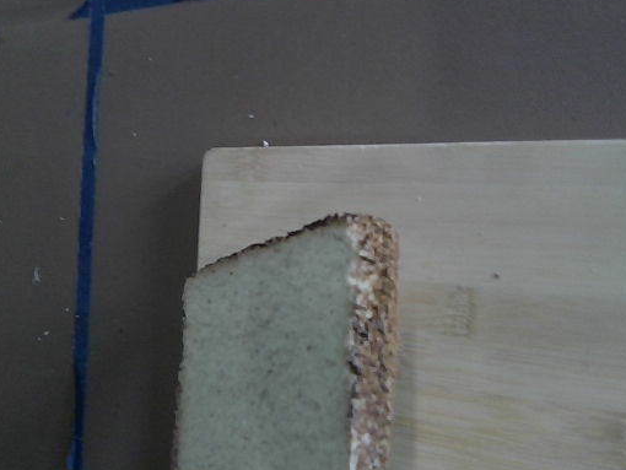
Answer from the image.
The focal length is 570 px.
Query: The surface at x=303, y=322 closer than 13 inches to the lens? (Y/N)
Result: Y
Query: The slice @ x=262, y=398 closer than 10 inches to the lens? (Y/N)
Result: Y
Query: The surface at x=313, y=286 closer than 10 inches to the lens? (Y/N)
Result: Y
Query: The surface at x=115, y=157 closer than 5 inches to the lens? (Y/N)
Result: N
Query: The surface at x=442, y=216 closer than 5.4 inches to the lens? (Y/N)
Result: N
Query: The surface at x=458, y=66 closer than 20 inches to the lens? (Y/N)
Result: Y
